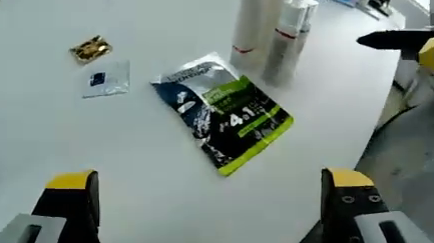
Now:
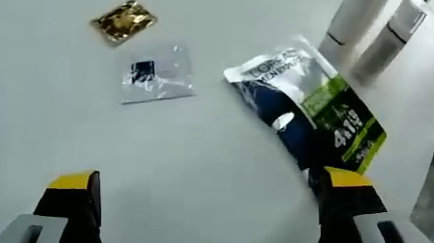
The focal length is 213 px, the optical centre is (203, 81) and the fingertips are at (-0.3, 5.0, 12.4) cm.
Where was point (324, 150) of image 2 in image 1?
[220, 127]
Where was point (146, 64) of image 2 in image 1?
[100, 75]
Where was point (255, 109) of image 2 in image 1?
[167, 100]
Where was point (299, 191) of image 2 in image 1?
[201, 163]
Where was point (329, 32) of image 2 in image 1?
[233, 44]
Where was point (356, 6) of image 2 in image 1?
[245, 19]
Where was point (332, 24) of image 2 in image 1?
[234, 37]
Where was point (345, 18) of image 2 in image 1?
[239, 28]
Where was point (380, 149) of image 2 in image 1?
[286, 130]
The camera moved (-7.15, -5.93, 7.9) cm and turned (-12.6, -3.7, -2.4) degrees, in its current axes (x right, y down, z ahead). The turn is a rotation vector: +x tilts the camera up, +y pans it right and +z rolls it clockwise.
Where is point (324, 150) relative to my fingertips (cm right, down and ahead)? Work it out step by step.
Match in image 1: (220, 127)
Lens distortion: too large to triangulate
Depth by eye ≈ 15.4 cm
Right of the camera ≈ 10.3 cm
Down from the camera ≈ 5.9 cm
Offset = (right, down, depth) − fingertips = (10.3, 5.9, 15.4) − (-0.3, 5.0, 12.4) = (10.6, 0.9, 3.0) cm
Is that point where the fingertips would close? no
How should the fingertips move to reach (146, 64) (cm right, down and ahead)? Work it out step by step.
Match in image 1: (100, 75)
Lens distortion: large, but it has little effect on this depth
Corrected for the turn = (100, 75) rotated by (12.6, 3.7, 2.4) degrees = (115, 24)
Parallax in y = 24 − 64 = -40 px
Pixels from centre = 24 − 81 = -57 px
Depth = (focal length × move down − pixels from centre × move ahead) / parallax = (213 × (-5.93) − (-57) × 7.9) / (-40) = (-1263.09 − (-450.3)) / (-40) = -812.79 / (-40) = 20.3 cm
Right of the camera ≈ -5.6 cm
Down from the camera ≈ -1.7 cm
Offset = (right, down, depth) − fingertips = (-5.6, -1.7, 20.3) − (-0.3, 5.0, 12.4) = (-5.3, -6.7, 7.9) cm
Is that point where the fingertips would close? no
